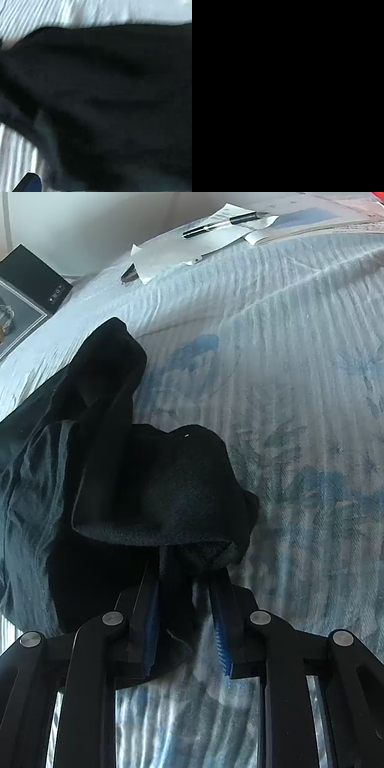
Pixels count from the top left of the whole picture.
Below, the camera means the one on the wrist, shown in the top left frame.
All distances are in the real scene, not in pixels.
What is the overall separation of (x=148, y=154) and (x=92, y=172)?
55mm

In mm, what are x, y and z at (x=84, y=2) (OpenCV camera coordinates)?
(-23, -164, 305)

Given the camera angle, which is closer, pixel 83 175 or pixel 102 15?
pixel 83 175

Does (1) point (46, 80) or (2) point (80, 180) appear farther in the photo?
(1) point (46, 80)

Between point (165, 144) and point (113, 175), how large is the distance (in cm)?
5.8

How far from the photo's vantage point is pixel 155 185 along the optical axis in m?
0.155

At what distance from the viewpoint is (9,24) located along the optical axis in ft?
0.891

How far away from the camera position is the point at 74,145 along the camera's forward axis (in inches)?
6.62

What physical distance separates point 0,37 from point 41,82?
5.41 inches

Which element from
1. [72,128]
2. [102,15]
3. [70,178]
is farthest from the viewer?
[102,15]

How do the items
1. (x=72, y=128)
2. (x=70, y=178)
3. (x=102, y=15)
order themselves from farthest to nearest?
1. (x=102, y=15)
2. (x=72, y=128)
3. (x=70, y=178)

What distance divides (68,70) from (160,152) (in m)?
0.122

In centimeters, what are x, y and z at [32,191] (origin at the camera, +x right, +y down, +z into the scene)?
(-3.7, 5.1, 9.2)

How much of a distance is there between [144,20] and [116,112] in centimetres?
18.8

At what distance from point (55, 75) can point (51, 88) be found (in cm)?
1.4

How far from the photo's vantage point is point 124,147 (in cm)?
16.8

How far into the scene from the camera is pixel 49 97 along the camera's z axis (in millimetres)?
187

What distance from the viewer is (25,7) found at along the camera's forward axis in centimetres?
29.6

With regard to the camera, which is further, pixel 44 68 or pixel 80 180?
pixel 44 68

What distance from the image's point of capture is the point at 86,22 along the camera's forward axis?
0.276 metres

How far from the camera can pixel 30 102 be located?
0.189 m

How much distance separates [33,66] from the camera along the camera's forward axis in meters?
0.196

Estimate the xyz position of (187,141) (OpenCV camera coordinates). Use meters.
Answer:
(0.089, 0.044, 0.167)
